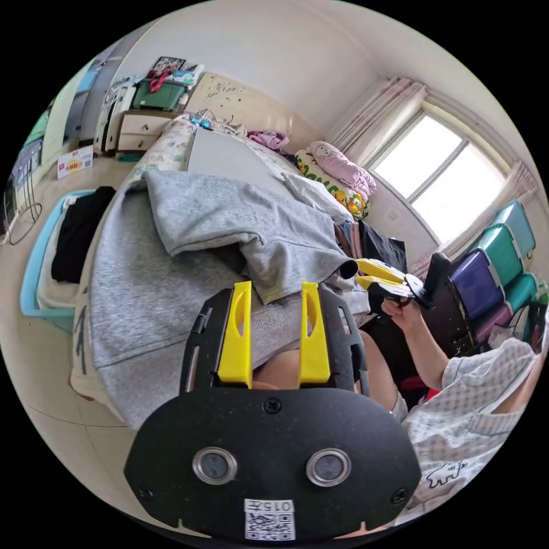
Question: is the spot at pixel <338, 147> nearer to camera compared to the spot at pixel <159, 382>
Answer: no

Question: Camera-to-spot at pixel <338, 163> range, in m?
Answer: approximately 1.38 m

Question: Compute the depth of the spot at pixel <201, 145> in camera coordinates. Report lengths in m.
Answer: approximately 0.60 m

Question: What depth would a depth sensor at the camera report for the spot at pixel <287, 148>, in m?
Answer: approximately 2.03 m

